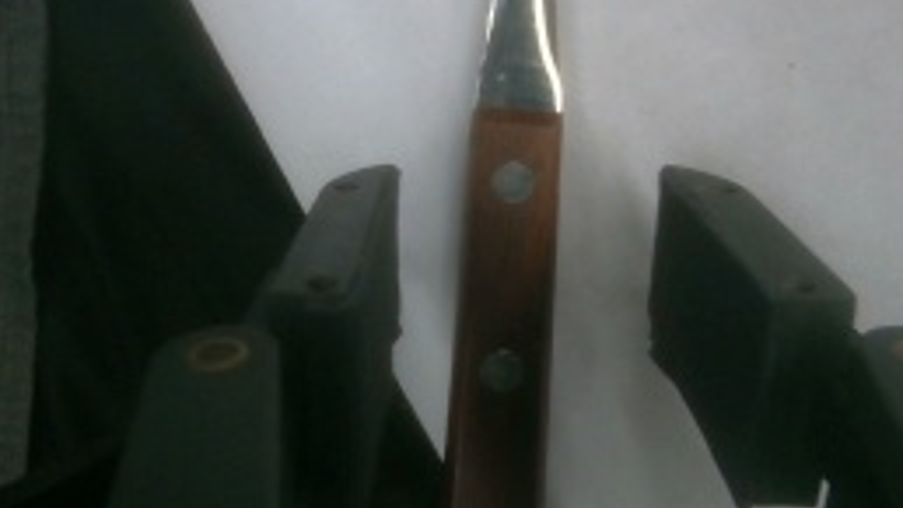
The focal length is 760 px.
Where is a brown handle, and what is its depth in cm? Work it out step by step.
Position in the image: (502, 359)
Endpoints: (456, 349), (547, 355)
Span in the image = √((547 − 456)² + (355 − 349)²) = 91 px
True span ≈ 1.4 cm
Distance from the camera = focal length × true span ÷ span in the image = 760 × 1.4 ÷ 91 = 11.7 cm
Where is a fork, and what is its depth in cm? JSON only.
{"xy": [519, 113], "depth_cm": 11.6}
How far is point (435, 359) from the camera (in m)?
0.122
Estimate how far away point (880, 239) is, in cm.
11.6
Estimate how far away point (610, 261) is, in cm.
11.9
